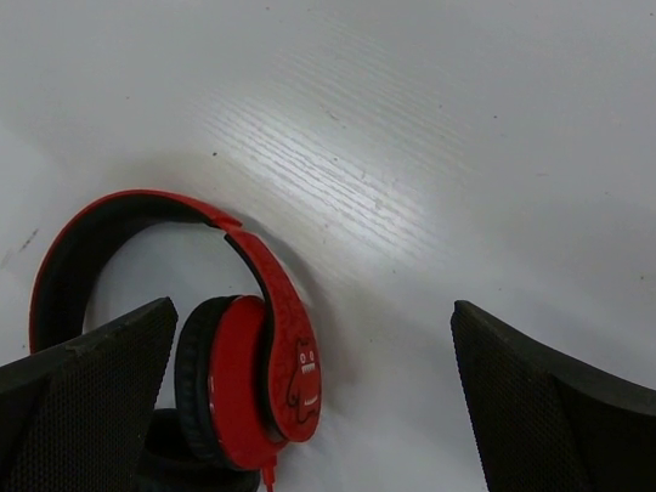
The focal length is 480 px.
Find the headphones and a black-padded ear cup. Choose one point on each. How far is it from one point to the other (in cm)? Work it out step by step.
Headphones: at (248, 380), depth ≈ 21.7 cm
Black-padded ear cup: at (196, 338), depth ≈ 22.0 cm
Difference across the image ≈ 3.1 cm
Depth difference = 22.0 - 21.7 = 0.3 cm
Distance = sqrt(difference across the image^2 + depth difference^2) = sqrt(3.1^2 + 0.3^2) = 3.1 cm
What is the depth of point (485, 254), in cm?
25.8
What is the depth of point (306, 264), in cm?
28.6
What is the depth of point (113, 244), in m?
0.313
